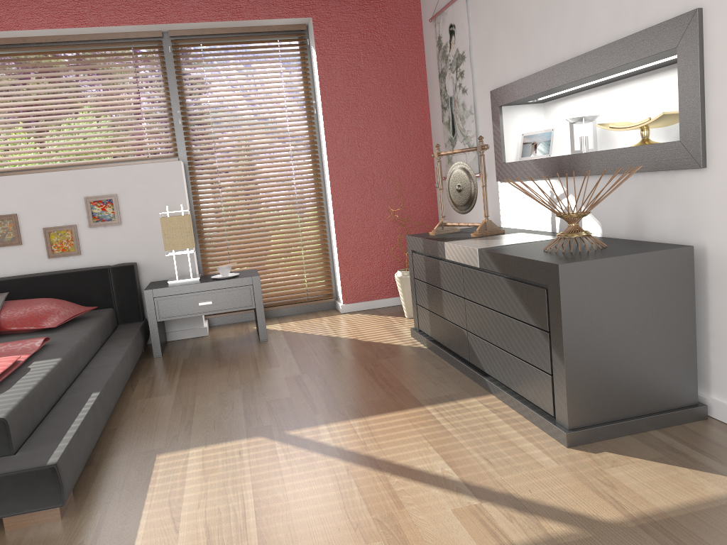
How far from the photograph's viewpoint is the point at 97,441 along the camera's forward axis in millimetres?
2553

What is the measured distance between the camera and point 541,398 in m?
2.24

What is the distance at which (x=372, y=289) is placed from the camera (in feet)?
15.4

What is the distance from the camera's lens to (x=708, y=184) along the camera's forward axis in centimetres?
209

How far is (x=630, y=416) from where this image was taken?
2130mm

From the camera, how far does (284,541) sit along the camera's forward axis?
1.69 meters

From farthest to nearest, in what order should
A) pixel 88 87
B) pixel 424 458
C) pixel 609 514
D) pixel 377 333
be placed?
1. pixel 88 87
2. pixel 377 333
3. pixel 424 458
4. pixel 609 514

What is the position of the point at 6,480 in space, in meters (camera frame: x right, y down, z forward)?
(-1.05, 0.61, 1.86)

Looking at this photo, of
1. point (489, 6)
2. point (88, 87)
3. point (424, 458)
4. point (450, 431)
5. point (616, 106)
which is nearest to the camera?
point (424, 458)

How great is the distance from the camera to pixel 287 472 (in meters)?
2.10

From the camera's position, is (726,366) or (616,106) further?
(616,106)

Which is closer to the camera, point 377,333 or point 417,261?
point 417,261

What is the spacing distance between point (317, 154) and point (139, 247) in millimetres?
1442

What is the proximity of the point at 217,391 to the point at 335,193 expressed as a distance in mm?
1945

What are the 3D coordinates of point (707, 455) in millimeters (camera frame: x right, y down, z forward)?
(1047, 559, 1916)

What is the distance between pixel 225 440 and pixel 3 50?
3.26 metres

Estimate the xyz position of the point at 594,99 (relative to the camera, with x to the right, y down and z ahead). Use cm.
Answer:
(112, -84, 306)

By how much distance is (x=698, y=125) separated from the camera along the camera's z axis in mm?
2075

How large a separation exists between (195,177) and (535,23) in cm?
256

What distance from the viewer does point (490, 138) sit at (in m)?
3.68

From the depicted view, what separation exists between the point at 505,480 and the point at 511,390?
26.0 inches

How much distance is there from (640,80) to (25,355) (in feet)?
9.58

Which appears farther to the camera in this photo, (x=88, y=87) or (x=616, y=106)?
(x=88, y=87)
